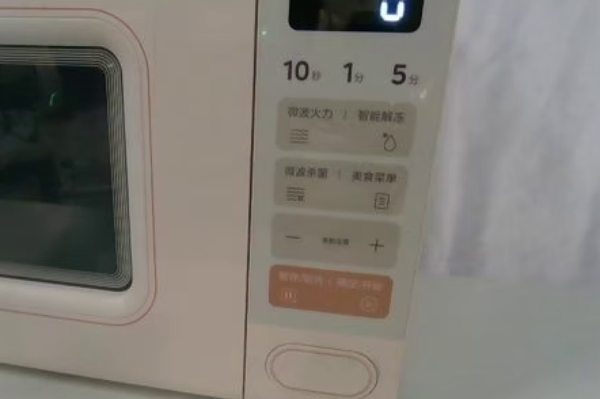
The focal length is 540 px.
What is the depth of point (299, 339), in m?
0.273
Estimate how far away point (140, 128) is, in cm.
25.3
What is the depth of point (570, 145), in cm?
50.6
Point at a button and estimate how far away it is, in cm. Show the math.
Position in the image: (342, 373)
Endpoints: (266, 363), (376, 378)
Span in pixels = sqrt((376 - 266)**2 + (378 - 363)**2) = 111 px
True span ~ 5.7 cm
Depth = focal length * true span / span in pixels = 540 * 5.7 / 111 = 27.7 cm
